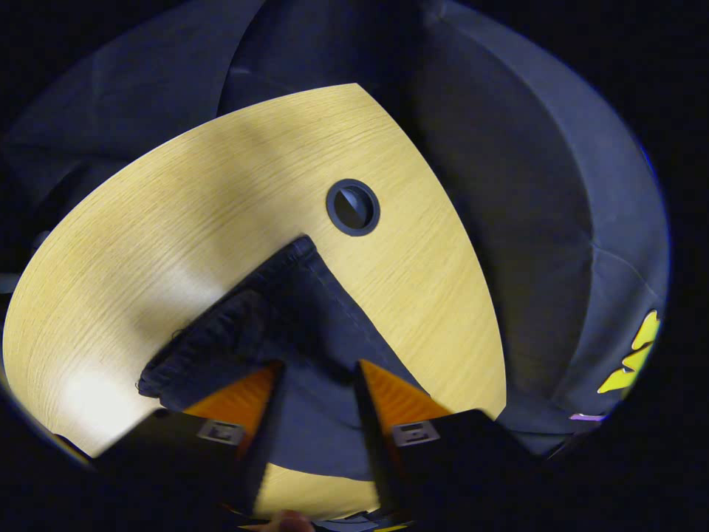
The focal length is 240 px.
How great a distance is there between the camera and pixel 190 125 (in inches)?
11.99

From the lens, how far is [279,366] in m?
0.128

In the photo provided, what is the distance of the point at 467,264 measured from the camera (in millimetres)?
302

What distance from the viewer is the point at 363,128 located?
215 millimetres

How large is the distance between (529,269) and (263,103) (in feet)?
1.299

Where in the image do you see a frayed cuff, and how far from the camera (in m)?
(202, 346), 0.119 m

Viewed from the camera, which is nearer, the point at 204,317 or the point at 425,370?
the point at 204,317

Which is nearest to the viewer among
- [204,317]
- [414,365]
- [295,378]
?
[204,317]

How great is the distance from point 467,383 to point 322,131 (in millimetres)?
452

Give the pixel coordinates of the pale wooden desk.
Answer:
(151, 222)

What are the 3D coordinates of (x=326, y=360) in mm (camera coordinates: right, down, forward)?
(-21, 84, 171)

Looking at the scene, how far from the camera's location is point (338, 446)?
0.567 ft

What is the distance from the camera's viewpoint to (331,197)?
18.8cm

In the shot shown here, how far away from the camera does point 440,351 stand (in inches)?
10.53

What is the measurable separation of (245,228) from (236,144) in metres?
0.081

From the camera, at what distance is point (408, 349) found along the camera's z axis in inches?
9.19

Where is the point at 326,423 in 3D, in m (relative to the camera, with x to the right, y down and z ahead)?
(-0.020, 0.162, 0.168)

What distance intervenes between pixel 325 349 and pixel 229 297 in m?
0.085
